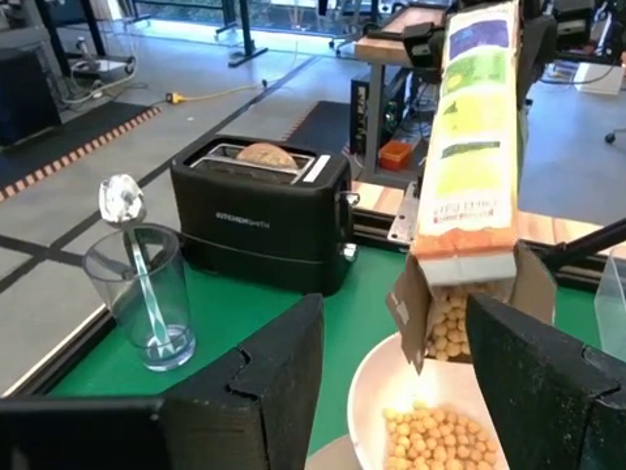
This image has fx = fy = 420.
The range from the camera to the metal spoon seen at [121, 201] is 18 in.
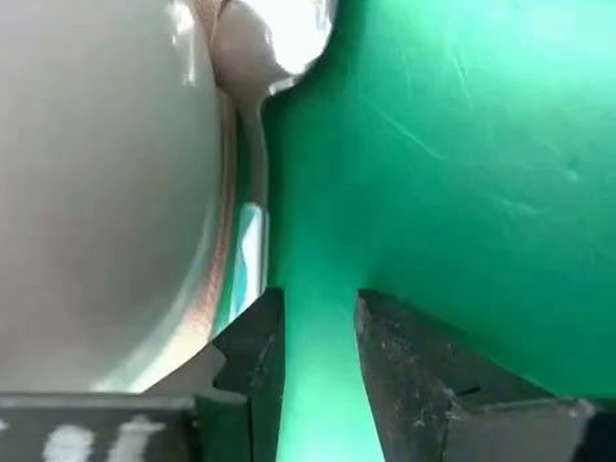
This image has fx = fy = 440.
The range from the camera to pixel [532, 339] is 4 in.
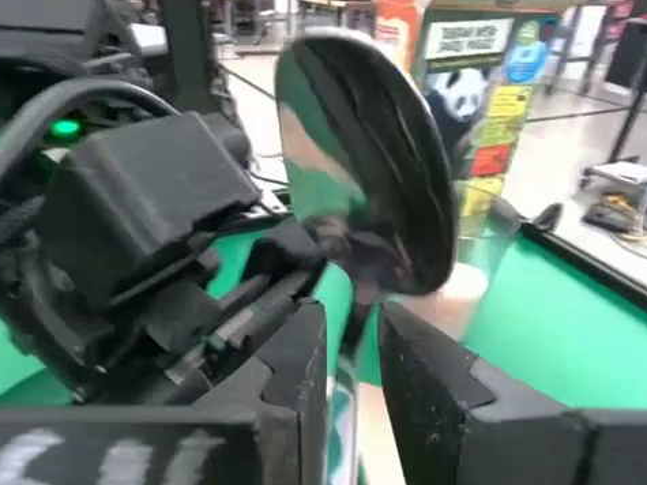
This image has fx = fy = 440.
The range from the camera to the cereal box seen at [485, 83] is 17 in.
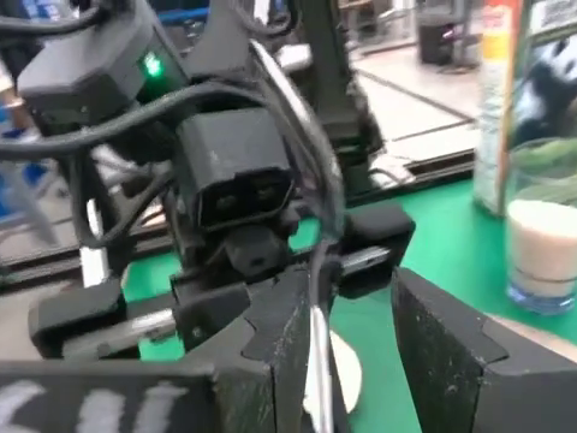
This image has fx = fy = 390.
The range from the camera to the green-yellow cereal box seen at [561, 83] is 16 in.
